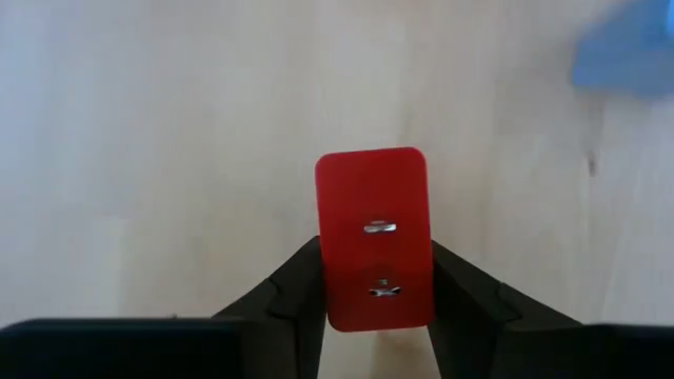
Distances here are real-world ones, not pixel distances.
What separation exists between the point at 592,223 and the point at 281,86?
0.164 metres

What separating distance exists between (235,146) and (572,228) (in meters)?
0.169

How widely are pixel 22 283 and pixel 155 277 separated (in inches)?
3.25

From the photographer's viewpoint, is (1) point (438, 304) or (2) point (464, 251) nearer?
(1) point (438, 304)

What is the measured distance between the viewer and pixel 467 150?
164mm

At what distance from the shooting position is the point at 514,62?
161 mm

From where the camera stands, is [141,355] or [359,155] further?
[359,155]

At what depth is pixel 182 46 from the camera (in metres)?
0.180

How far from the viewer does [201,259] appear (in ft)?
0.591

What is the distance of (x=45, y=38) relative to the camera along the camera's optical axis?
0.623 feet

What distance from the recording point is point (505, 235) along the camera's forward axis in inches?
6.39

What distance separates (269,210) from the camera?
6.92 inches

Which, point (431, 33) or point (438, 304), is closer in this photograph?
point (438, 304)

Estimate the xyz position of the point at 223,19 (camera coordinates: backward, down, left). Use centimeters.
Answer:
(-17.8, -9.1, 6.1)

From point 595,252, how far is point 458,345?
4.94 inches

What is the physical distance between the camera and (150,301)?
184 mm

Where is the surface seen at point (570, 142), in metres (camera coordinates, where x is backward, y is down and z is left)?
(-0.159, -0.024, -0.108)
